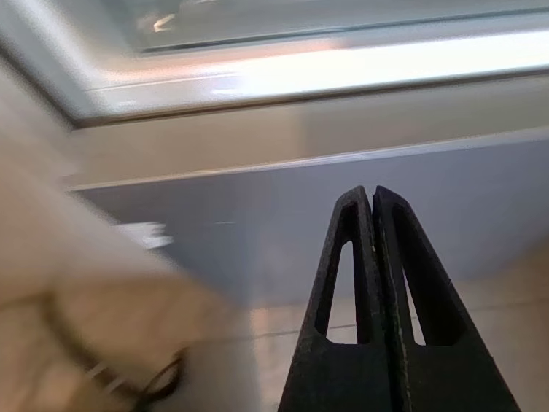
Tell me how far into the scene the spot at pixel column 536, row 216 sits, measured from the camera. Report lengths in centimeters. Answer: The camera is 66.2 centimeters from the spot at pixel column 536, row 216.
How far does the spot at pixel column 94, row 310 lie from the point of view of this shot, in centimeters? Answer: Roughly 122.1 centimeters.
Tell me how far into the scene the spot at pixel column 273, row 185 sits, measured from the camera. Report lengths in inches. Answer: Depth: 18.4 inches.
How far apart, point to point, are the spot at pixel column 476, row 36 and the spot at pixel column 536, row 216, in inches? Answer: Roughly 14.8 inches in a straight line.
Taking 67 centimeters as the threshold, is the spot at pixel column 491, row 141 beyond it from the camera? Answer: No.
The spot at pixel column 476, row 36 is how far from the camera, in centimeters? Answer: Close to 40.3 centimeters.
